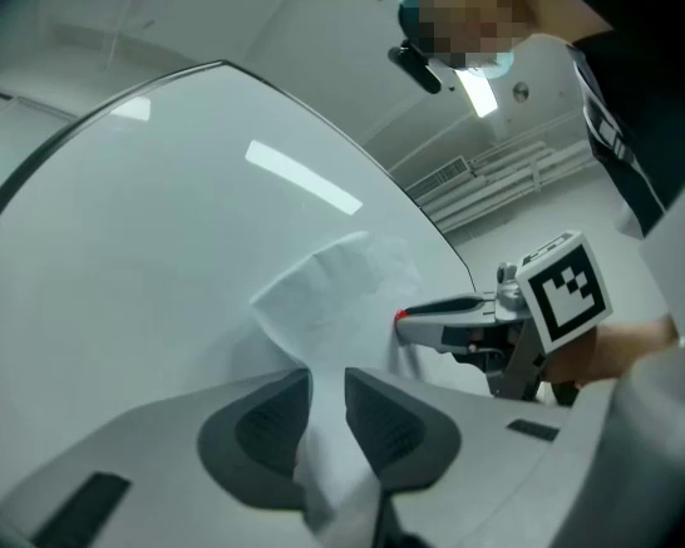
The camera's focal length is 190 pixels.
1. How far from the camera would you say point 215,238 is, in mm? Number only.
109
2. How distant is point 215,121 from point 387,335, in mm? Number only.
300
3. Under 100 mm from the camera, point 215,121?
No.
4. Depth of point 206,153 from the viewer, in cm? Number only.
12.5
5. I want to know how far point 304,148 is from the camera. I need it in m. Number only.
0.239
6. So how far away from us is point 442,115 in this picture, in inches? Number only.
61.0
